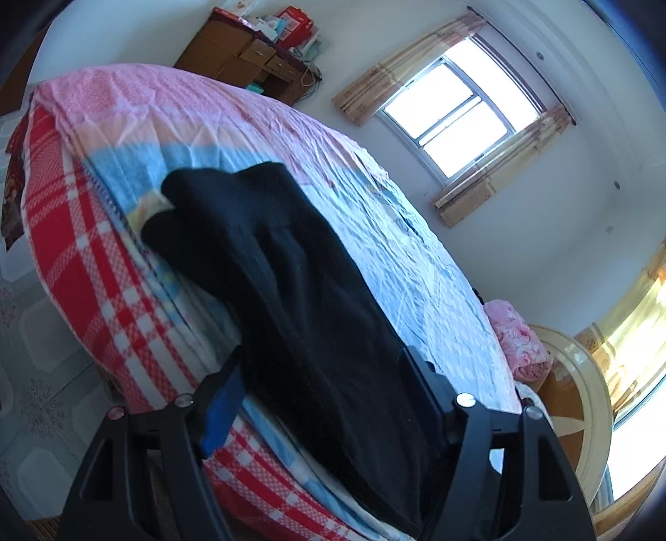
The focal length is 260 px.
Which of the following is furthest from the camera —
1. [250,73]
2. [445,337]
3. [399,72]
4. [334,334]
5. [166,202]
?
[399,72]

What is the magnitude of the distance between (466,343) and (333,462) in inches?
21.04

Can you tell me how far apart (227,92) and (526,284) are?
111.38 inches

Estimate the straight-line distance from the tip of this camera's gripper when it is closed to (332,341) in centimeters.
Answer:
3.7

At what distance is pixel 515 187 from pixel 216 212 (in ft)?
8.606

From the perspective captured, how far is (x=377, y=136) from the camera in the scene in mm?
2038

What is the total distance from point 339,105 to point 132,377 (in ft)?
8.080

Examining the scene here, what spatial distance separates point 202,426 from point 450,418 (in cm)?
7.7

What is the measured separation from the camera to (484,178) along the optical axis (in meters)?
1.752

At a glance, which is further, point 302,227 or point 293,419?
point 302,227

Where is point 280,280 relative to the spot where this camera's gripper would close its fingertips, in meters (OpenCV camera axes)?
(-0.025, -0.037, 0.011)

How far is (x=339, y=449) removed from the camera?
113 mm

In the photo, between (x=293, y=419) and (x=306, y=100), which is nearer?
(x=293, y=419)

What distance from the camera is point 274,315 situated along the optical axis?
10.6 cm

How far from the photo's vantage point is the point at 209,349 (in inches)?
4.00

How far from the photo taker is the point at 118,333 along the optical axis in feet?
0.252

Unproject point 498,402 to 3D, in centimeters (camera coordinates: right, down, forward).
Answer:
(47.5, 32.3, 52.4)

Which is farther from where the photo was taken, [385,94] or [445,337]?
[385,94]

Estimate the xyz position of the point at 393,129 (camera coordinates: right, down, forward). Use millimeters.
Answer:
(621, -1428, 1973)

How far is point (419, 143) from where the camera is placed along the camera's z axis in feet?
6.547

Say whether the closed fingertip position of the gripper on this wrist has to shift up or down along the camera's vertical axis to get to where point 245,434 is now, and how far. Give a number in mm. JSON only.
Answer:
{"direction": "down", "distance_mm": 34}

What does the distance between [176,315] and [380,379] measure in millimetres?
155

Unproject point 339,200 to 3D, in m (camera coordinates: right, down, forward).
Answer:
(0.023, -0.137, 0.401)

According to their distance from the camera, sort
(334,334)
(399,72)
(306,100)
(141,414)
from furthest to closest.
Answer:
(306,100), (399,72), (334,334), (141,414)

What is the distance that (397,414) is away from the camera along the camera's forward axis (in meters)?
0.183

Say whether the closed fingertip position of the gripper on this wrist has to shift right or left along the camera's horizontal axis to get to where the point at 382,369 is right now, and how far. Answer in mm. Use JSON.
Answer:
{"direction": "right", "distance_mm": 46}

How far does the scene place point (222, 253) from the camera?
104 mm
